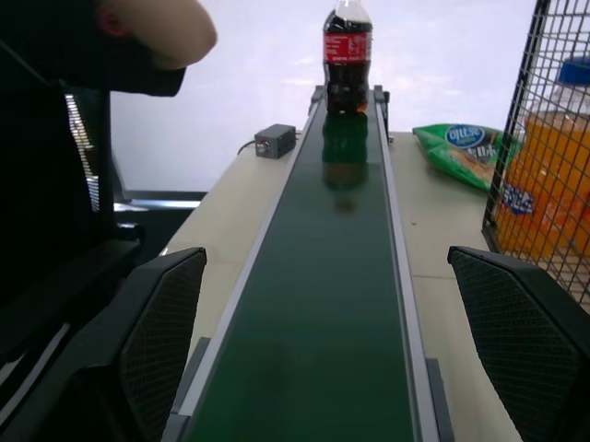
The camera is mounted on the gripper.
**Between the spot at pixel column 389, row 207 and the small black box located at column 274, row 140, what's the distance? No need to be exact. Tell me briefly.**
Approximately 31 centimetres.

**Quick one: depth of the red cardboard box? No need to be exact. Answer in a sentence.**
I don't see a red cardboard box.

**Of the small cola bottle and the spot at pixel column 560, row 154, which one is farther from the camera? Answer in a sentence.**
The small cola bottle is farther.

**Seen from the camera, which is farther off, the spot at pixel column 149, row 289 or the dark green conveyor located at column 323, row 277? Reply in plain English.**
Looks like the dark green conveyor located at column 323, row 277.

